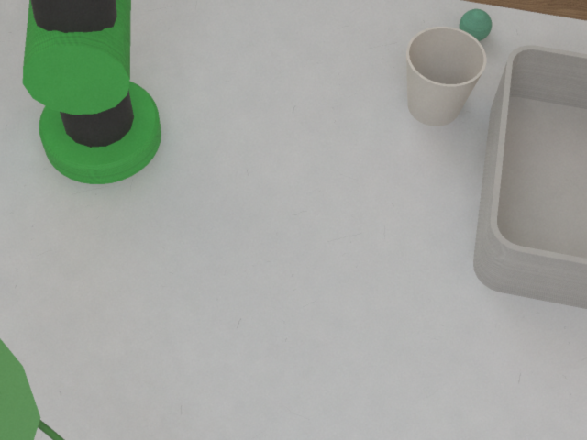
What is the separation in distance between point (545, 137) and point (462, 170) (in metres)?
0.111

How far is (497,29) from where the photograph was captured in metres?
1.130

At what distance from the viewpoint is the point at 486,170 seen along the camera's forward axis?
986mm

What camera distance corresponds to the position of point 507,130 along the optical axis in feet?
3.417

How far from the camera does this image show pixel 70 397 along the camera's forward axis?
85.8 cm

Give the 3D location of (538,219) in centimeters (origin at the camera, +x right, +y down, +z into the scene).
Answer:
(26.8, -0.1, 97.8)

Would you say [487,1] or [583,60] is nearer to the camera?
[583,60]

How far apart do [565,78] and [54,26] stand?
1.870ft

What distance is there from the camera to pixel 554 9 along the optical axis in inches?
84.33

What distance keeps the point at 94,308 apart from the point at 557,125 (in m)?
0.567

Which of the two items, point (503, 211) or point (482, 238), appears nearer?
point (482, 238)

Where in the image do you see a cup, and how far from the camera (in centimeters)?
[445, 66], 104.9 centimeters

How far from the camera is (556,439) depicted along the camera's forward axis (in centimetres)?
85.0

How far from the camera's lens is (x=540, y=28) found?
1133 mm

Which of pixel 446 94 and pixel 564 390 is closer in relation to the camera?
pixel 564 390

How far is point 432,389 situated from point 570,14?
1517 millimetres

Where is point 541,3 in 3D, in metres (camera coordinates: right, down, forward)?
(0.597, -0.522, 2.152)

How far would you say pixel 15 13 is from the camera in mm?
1121
